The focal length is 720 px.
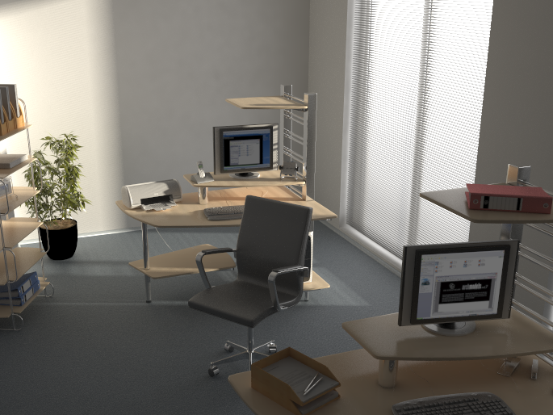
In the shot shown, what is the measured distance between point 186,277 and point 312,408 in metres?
3.27

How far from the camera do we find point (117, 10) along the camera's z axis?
648 centimetres

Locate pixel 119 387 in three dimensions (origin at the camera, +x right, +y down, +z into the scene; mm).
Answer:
(-968, 1110, 4367)

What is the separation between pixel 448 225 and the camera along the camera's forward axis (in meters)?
5.47

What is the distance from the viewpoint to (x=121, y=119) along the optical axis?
6.77 meters

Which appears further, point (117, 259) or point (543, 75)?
point (117, 259)

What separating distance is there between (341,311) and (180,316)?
3.97 feet

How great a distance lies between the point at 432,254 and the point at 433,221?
2669 mm

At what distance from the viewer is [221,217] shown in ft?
17.0

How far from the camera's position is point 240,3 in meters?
6.89

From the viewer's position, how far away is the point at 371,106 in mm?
6358

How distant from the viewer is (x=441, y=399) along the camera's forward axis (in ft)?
9.63

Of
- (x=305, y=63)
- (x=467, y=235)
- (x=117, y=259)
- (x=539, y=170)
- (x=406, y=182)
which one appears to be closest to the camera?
(x=539, y=170)

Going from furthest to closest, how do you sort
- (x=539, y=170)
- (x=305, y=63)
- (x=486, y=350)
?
1. (x=305, y=63)
2. (x=539, y=170)
3. (x=486, y=350)

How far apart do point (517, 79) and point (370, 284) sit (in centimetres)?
211

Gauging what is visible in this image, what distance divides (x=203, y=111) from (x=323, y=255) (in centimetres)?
187

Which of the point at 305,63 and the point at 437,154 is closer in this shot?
the point at 437,154

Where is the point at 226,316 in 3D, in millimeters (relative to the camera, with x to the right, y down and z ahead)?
(-294, 643, 4183)

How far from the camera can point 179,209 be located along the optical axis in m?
5.39

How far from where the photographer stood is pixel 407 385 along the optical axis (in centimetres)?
307

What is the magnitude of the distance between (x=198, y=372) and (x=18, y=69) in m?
3.37

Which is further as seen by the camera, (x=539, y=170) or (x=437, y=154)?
(x=437, y=154)

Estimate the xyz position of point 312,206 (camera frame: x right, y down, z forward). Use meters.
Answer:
(0.27, -0.01, 5.49)
